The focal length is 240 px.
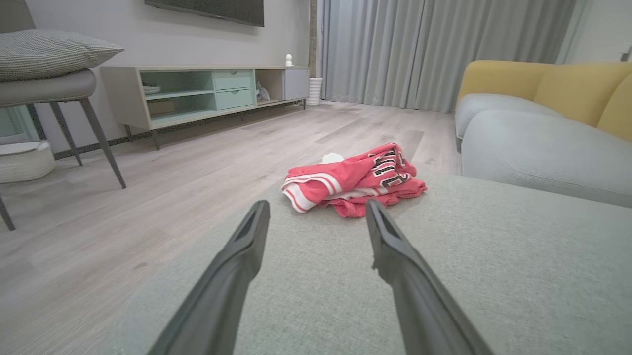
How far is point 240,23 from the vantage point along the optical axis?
2293 mm

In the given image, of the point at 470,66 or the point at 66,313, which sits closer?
the point at 66,313

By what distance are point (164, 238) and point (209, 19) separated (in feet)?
6.662

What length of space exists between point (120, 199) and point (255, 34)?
7.246 feet

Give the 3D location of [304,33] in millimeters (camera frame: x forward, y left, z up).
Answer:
(3243, 151, 2114)

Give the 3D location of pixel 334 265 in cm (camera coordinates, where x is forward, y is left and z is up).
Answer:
(23.7, -1.8, -7.6)

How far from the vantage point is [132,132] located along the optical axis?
1.725m

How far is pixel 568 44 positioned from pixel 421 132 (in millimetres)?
1950

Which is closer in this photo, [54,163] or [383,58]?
[54,163]

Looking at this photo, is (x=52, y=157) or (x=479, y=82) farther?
(x=479, y=82)

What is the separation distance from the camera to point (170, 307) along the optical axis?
0.200 m

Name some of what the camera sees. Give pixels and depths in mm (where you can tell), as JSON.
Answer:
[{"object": "chair", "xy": [54, 89], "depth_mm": 803}, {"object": "low cabinet", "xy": [207, 91], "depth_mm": 1816}, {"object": "white basket", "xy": [22, 159]}, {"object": "garment", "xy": [353, 180], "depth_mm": 301}]

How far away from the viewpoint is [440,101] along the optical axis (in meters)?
3.297

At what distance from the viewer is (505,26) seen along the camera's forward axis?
270.6 cm

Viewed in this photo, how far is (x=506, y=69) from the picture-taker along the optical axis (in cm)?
228.4

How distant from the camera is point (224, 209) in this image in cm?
100.9

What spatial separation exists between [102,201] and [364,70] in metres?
3.540

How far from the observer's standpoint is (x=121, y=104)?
1.509 m
